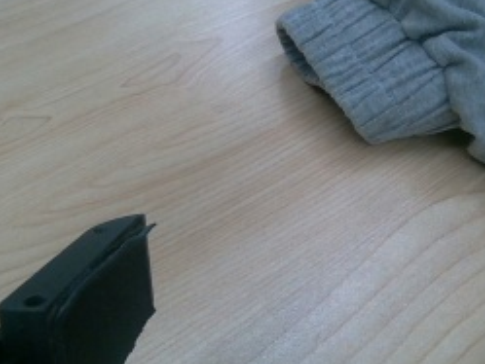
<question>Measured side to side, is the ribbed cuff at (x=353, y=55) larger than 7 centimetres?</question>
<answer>Nope.</answer>
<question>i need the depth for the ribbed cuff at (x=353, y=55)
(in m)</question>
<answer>0.189 metres.</answer>
